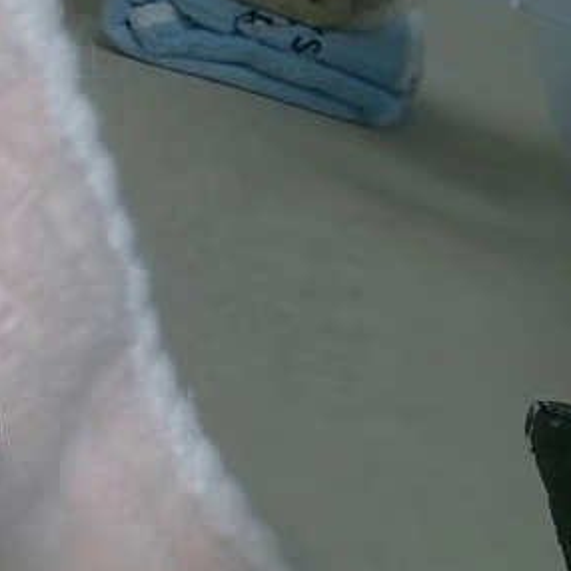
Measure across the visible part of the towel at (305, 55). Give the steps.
Actual size ≈ 15.8 cm
Edges: (103, 26), (419, 72)
Size in the image = √((419 − 103)² + (72 − 26)²) = 319 px
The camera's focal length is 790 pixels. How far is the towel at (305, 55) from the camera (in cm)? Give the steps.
Depth = focal length × actual size ÷ size in the image = 790 × 15.8 ÷ 319 = 39.1 cm
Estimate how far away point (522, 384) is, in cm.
25.0
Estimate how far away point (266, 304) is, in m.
0.250
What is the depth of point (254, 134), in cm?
34.9
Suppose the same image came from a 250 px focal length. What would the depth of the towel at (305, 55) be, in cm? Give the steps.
Depth = focal length × actual size ÷ size in the image = 250 × 15.8 ÷ 319 = 12.4 cm
